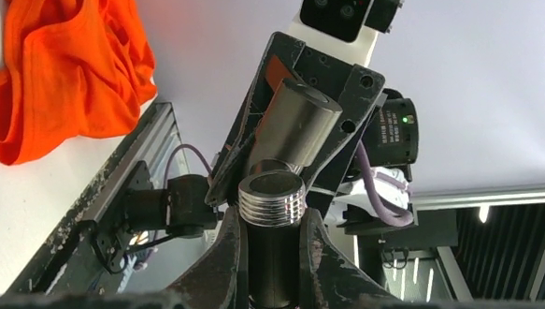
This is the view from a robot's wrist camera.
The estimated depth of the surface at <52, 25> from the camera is 16.7 in.
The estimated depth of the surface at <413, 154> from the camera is 12.9 in.
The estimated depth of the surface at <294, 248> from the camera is 3.9 in.
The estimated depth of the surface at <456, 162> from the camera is 35.5 in.
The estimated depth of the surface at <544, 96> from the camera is 31.8 in.
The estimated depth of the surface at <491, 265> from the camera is 153.1 in.
